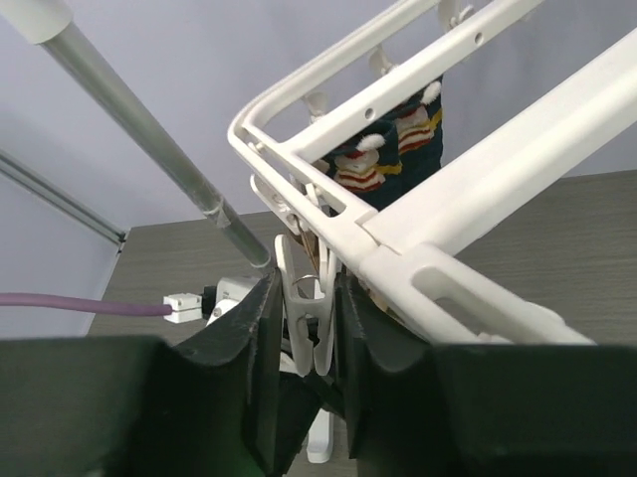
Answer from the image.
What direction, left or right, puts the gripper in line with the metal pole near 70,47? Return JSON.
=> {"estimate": "left"}
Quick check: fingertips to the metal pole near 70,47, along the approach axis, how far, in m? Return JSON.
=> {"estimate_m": 0.116}
